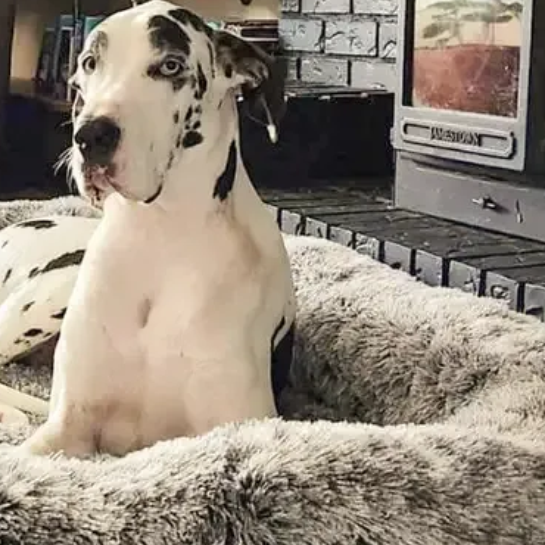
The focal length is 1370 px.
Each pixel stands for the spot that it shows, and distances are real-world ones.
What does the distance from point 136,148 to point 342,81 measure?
2.04 metres

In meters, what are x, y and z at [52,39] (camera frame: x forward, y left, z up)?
(5.19, 0.84, 0.89)

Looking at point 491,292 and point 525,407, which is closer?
point 525,407

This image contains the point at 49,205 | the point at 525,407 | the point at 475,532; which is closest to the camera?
the point at 475,532

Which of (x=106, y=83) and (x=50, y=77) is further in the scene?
(x=50, y=77)

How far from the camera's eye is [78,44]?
4.92 m

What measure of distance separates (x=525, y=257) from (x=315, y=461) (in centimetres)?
110

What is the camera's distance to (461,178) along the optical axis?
101 inches

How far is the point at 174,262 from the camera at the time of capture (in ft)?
5.88

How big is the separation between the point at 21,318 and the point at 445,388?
0.76 metres

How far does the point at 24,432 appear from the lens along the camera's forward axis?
1990 millimetres

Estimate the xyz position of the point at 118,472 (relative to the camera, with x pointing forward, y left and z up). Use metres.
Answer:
(1.29, 0.15, -0.19)

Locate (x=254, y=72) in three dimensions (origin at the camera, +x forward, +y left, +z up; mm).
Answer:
(1812, 25, 262)

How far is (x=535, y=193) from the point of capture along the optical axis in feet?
7.76

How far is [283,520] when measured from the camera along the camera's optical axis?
1.20 meters

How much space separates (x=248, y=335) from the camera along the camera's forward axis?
5.91 feet

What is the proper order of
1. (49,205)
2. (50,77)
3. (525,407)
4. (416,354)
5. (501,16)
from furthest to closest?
(50,77)
(49,205)
(501,16)
(416,354)
(525,407)

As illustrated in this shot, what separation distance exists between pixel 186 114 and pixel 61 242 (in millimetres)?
673

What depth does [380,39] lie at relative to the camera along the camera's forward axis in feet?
11.4

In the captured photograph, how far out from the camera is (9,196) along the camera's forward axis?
4.70 meters

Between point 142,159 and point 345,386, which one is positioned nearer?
point 142,159

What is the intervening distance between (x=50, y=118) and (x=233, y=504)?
3689 mm

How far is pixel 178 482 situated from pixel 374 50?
2409 mm
